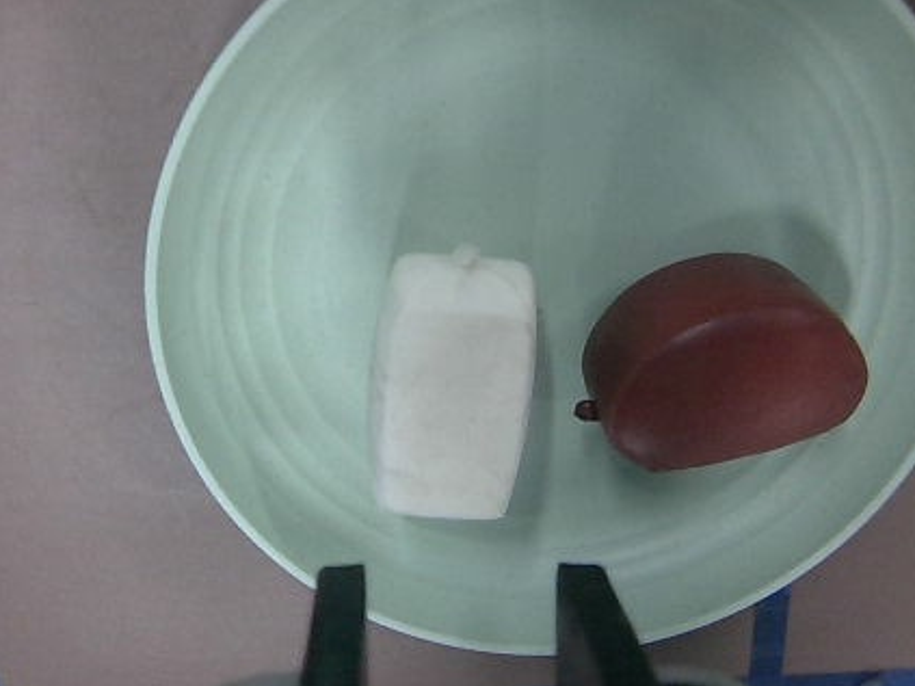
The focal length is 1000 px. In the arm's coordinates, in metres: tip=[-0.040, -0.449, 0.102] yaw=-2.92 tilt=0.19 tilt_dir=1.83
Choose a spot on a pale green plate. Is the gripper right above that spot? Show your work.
Pale green plate: at (595, 74)
Spot straight below the gripper: (436, 433)
Gap right in the image ≈ 0.040 m
Gap up in the image ≈ 0.075 m
Image right, in the arm's axes = (cos(yaw), sin(yaw)) = (cos(-2.92), sin(-2.92)) = (-0.976, -0.220)
Image up, in the arm's axes = (-sin(yaw), cos(yaw)) = (0.220, -0.976)
Move = gap right × image right + gap up × image up = 0.040 × (-0.976, -0.220) + 0.075 × (0.220, -0.976) = (-0.023, -0.082) m
New position = tip + move = (-0.040, -0.449) + (-0.023, -0.082) = (-0.063, -0.531) m
Length of the move = √((-0.023)² + (-0.082)²) = 0.085 m
Lined up (within 0.02 m)? 0.085 ≥ 0.02, so no
